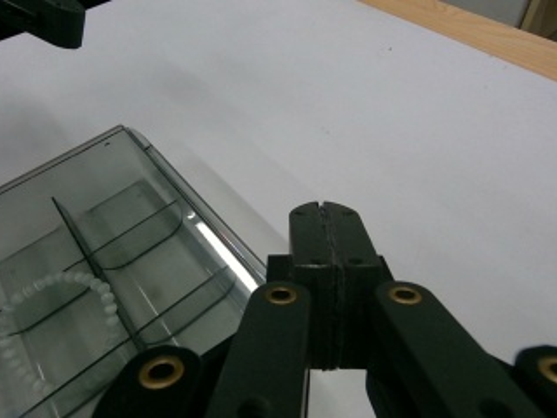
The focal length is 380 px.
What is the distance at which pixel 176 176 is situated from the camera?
21.5cm

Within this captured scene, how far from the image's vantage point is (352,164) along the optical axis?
0.267 m

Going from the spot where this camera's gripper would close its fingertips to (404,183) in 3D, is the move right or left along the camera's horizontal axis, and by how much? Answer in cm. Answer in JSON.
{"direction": "right", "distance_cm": 7.3}

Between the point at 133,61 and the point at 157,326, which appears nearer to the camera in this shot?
the point at 157,326

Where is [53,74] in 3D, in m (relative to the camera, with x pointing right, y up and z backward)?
(-0.229, 0.137, -0.388)

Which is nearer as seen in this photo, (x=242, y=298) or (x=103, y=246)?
(x=242, y=298)

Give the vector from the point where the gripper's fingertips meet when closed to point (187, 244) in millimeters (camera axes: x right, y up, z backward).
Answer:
(-69, -16, -127)

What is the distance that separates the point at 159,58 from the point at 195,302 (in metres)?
0.277

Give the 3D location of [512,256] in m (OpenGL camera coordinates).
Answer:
(0.133, -0.027, -0.211)

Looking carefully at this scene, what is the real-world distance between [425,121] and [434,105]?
21 millimetres

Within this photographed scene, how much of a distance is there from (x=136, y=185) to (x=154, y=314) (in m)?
0.105

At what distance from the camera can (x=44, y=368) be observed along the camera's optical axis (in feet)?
0.658

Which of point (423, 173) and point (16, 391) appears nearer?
point (16, 391)

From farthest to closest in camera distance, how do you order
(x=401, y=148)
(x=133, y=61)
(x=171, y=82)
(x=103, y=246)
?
(x=133, y=61), (x=171, y=82), (x=401, y=148), (x=103, y=246)

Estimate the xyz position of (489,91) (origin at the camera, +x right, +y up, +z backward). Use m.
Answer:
(0.171, 0.095, -0.300)

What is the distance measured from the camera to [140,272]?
23.0 centimetres

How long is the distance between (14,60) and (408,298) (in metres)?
0.497

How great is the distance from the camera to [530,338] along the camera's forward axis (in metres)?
0.183

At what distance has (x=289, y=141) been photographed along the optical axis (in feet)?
0.947

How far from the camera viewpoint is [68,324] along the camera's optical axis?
0.703 ft

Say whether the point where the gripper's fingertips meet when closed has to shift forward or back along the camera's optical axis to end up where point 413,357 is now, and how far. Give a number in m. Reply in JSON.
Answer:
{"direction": "back", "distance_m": 0.057}

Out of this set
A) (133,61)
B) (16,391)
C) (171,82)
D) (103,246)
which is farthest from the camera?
(133,61)

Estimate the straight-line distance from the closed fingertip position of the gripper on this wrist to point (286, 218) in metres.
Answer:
0.132

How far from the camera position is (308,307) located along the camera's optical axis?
0.221ft

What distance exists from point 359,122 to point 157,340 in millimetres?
208

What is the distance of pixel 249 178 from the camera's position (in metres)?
0.269
